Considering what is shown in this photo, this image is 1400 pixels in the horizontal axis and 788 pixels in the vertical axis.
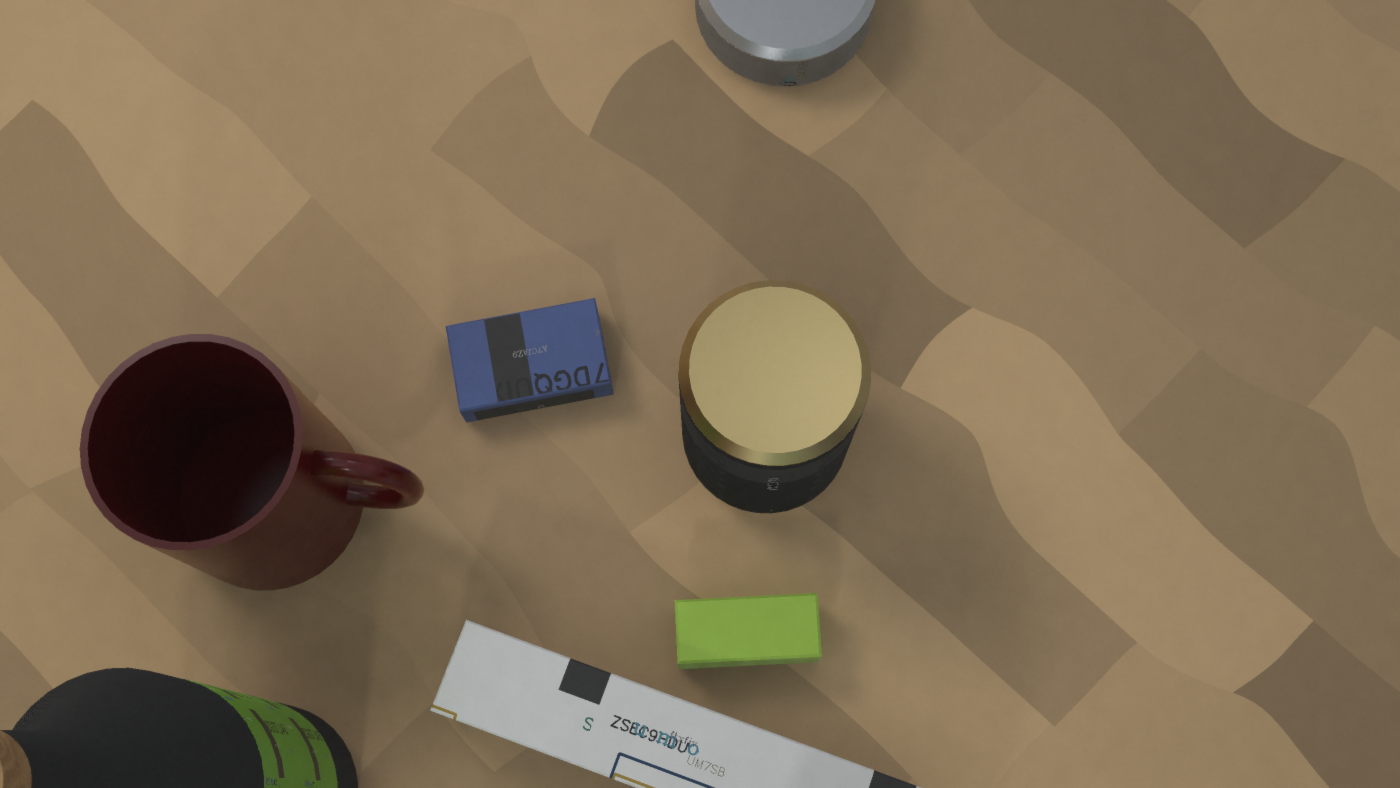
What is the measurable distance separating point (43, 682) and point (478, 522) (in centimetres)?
19.8

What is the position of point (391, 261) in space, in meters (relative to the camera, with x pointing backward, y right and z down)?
(-0.740, -0.142, -0.061)

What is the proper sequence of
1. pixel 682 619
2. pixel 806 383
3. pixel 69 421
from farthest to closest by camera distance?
pixel 69 421
pixel 682 619
pixel 806 383

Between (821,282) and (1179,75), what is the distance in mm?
201

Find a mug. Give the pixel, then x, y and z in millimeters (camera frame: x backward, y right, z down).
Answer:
[224,459], at (-713, -211, 29)

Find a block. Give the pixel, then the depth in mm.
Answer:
(748,631), 669 mm

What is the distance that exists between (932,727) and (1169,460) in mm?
160

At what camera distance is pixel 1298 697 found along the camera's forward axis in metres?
0.69

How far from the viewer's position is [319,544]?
2.204 ft

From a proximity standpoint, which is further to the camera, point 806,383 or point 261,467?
point 261,467

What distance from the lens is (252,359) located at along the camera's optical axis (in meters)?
0.62

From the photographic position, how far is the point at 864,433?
71.9 cm

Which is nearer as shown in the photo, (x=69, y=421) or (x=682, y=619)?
(x=682, y=619)

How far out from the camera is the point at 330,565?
0.70 m

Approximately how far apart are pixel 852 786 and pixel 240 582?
269 millimetres

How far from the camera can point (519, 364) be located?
70.4 centimetres

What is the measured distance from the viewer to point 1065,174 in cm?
75.0

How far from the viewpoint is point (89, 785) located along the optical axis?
1.451ft

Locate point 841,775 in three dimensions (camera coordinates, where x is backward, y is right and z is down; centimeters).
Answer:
(-63.8, 5.6, 15.2)
